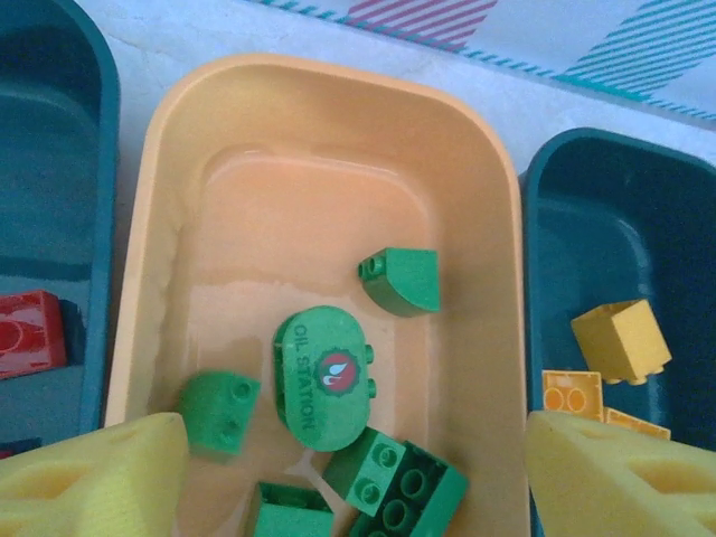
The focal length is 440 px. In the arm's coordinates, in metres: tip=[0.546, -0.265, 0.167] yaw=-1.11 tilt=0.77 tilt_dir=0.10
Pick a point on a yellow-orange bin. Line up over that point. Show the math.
Yellow-orange bin: pixel (286, 167)
Where the gripper would land: (268, 407)
Gap right in the picture ≈ 0.005 m
Gap up in the picture ≈ 0.126 m
Picture right, in the arm's axes = (cos(yaw), sin(yaw)) = (cos(-1.11), sin(-1.11)) = (0.445, -0.896)
Picture up, in the arm's axes = (-sin(yaw), cos(yaw)) = (0.896, 0.445)
Move = gap right · picture right + gap up · picture up = 0.005 · (0.445, -0.896) + 0.126 · (0.896, 0.445) = (0.115, 0.052) m
Goal = tip + move = (0.546, -0.265) + (0.115, 0.052) = (0.661, -0.213) m
Distance to move = √(0.115² + 0.052²) = 0.126 m
Already lined up (within 0.02 m)? 0.126 ≥ 0.02, so no
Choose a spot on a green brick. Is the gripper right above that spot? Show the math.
Green brick: pixel (359, 472)
Where the gripper would land: (268, 407)
Gap right in the picture ≈ 0.035 m
Gap up in the picture ≈ -0.025 m
Picture right, in the arm's axes = (cos(yaw), sin(yaw)) = (cos(-1.11), sin(-1.11)) = (0.445, -0.896)
Picture up, in the arm's axes = (-sin(yaw), cos(yaw)) = (0.896, 0.445)
Move = gap right · picture right + gap up · picture up = 0.035 · (0.445, -0.896) + (-0.025) · (0.896, 0.445) = (-0.007, -0.042) m
Goal = tip + move = (0.546, -0.265) + (-0.007, -0.042) = (0.539, -0.307) m
Distance to move = √((-0.007)² + (-0.042)²) = 0.043 m
Lined up (within 0.02 m)? 0.043 ≥ 0.02, so no
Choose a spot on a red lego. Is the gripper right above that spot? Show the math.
Red lego: pixel (30, 319)
Where the gripper would land: (268, 407)
Gap right in the picture ≈ -0.099 m
Gap up in the picture ≈ 0.037 m
Picture right, in the arm's axes = (cos(yaw), sin(yaw)) = (cos(-1.11), sin(-1.11)) = (0.445, -0.896)
Picture up, in the arm's axes = (-sin(yaw), cos(yaw)) = (0.896, 0.445)
Move = gap right · picture right + gap up · picture up = -0.099 · (0.445, -0.896) + 0.037 · (0.896, 0.445) = (-0.011, 0.105) m
Goal = tip + move = (0.546, -0.265) + (-0.011, 0.105) = (0.535, -0.160) m
Distance to move = √((-0.011)² + 0.105²) = 0.106 m
Lined up (within 0.02 m)? 0.106 ≥ 0.02, so no
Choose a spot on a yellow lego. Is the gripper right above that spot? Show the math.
Yellow lego: pixel (620, 338)
Where the gripper would land: (268, 407)
Gap right in the picture ≈ 0.191 m
Gap up in the picture ≈ 0.035 m
Picture right, in the arm's axes = (cos(yaw), sin(yaw)) = (cos(-1.11), sin(-1.11)) = (0.445, -0.896)
Picture up, in the arm's axes = (-sin(yaw), cos(yaw)) = (0.896, 0.445)
Move = gap right · picture right + gap up · picture up = 0.191 · (0.445, -0.896) + 0.035 · (0.896, 0.445) = (0.116, -0.156) m
Goal = tip + move = (0.546, -0.265) + (0.116, -0.156) = (0.662, -0.421) m
Distance to move = √(0.116² + (-0.156)²) = 0.194 m
Lined up (within 0.02 m)? 0.194 ≥ 0.02, so no
